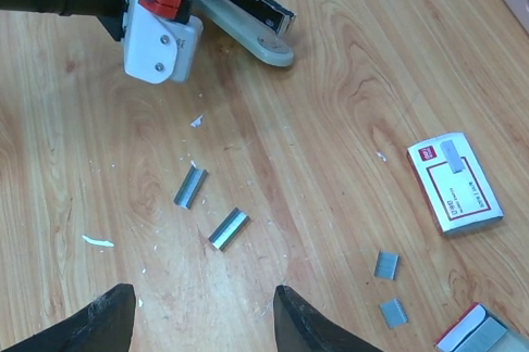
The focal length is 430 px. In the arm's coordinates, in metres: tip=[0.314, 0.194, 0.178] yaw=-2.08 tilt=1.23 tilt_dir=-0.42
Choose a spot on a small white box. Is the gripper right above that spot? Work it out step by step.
Small white box: pixel (459, 195)
Where the gripper would land: (268, 345)
Gap right in the image ≈ 0.136 m
Gap up in the image ≈ 0.093 m
Image right, in the arm's axes = (cos(yaw), sin(yaw)) = (cos(-2.08), sin(-2.08)) = (-0.487, -0.873)
Image up, in the arm's axes = (-sin(yaw), cos(yaw)) = (0.873, -0.487)
Move = gap right × image right + gap up × image up = 0.136 × (-0.487, -0.873) + 0.093 × (0.873, -0.487) = (0.015, -0.164) m
Target = tip + move = (0.314, 0.194) + (0.015, -0.164) = (0.329, 0.030) m
Length of the move = √(0.015² + (-0.164)²) = 0.165 m
Lined up (within 0.02 m)? 0.165 ≥ 0.02, so no
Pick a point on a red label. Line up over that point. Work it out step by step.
Red label: pixel (428, 153)
Where the gripper would land: (268, 345)
Gap right in the image ≈ 0.121 m
Gap up in the image ≈ 0.127 m
Image right, in the arm's axes = (cos(yaw), sin(yaw)) = (cos(-2.08), sin(-2.08)) = (-0.487, -0.873)
Image up, in the arm's axes = (-sin(yaw), cos(yaw)) = (0.873, -0.487)
Move = gap right × image right + gap up × image up = 0.121 × (-0.487, -0.873) + 0.127 × (0.873, -0.487) = (0.052, -0.167) m
Target = tip + move = (0.314, 0.194) + (0.052, -0.167) = (0.366, 0.027) m
Length of the move = √(0.052² + (-0.167)²) = 0.175 m
Lined up before the move (within 0.02 m)? 0.175 ≥ 0.02, so no
